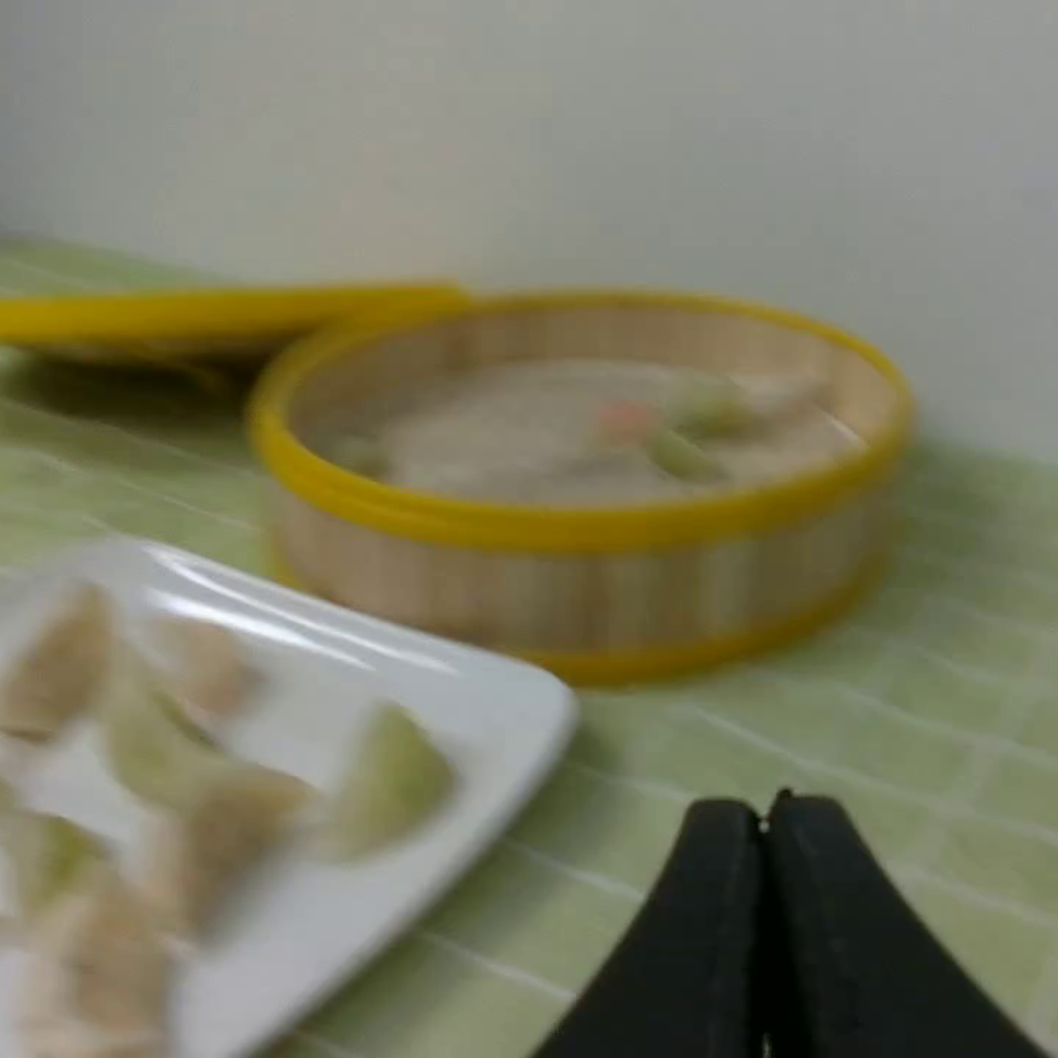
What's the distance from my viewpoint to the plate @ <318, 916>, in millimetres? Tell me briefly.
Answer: The distance from the camera to the plate @ <318, 916> is 356 mm.
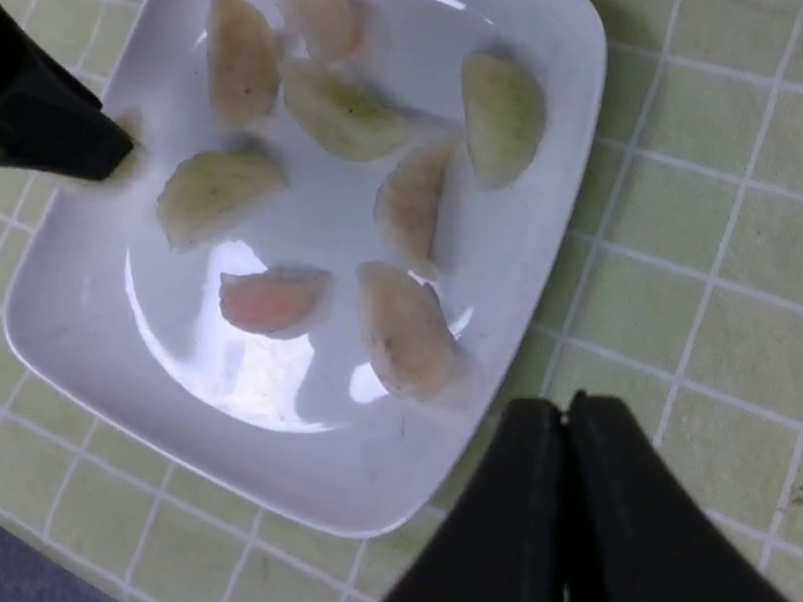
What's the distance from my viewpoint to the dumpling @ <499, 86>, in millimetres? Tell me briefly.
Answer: The distance from the camera to the dumpling @ <499, 86> is 425 mm.
